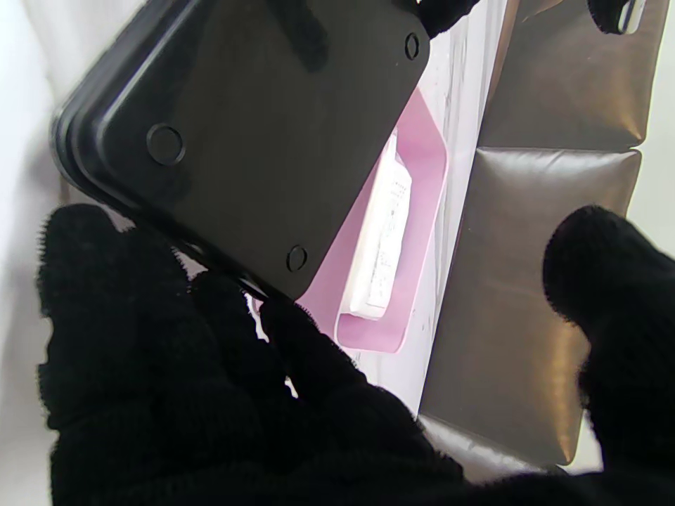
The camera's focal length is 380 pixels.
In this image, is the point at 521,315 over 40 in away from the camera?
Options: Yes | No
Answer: No
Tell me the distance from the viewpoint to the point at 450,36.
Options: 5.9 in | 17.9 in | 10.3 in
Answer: 17.9 in
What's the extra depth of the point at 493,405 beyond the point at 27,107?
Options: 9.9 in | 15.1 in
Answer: 15.1 in
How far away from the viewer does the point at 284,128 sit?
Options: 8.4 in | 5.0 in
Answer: 5.0 in
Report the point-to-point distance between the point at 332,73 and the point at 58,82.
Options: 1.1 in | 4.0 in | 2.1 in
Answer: 4.0 in
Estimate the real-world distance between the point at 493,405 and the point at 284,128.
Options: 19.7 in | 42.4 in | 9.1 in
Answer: 19.7 in
